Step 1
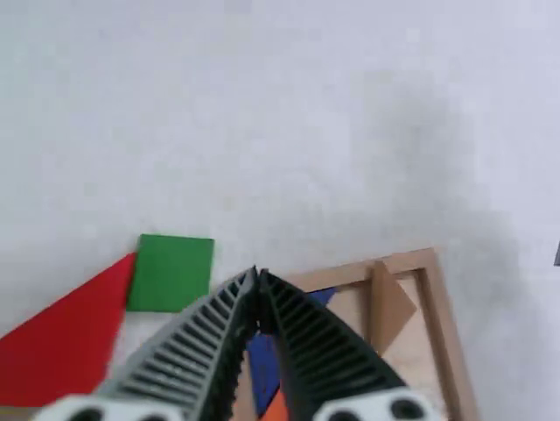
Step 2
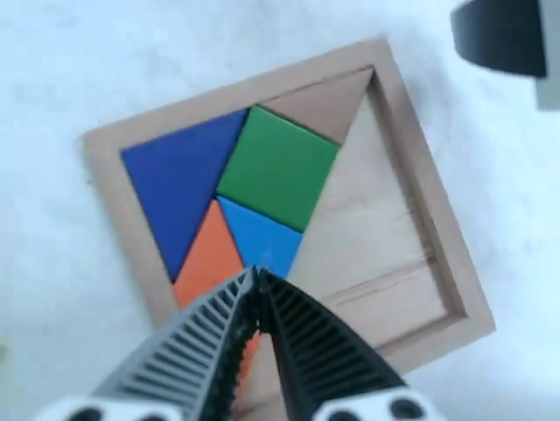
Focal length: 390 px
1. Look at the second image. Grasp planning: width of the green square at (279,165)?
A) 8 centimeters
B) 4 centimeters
B
